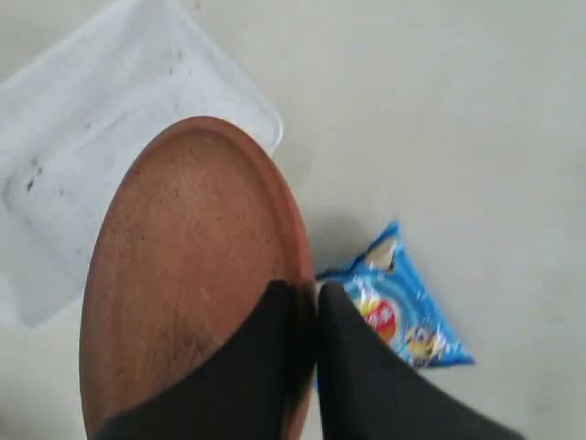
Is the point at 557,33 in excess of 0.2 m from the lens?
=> Yes
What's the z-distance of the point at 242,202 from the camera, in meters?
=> Roughly 0.143 m from the viewpoint.
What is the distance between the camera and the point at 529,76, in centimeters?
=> 38.5 cm or so.
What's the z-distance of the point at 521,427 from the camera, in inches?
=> Approximately 13.9 in.
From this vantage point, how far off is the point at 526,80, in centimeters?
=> It's 38.4 cm away.
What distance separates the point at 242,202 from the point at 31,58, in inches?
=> 13.6 in
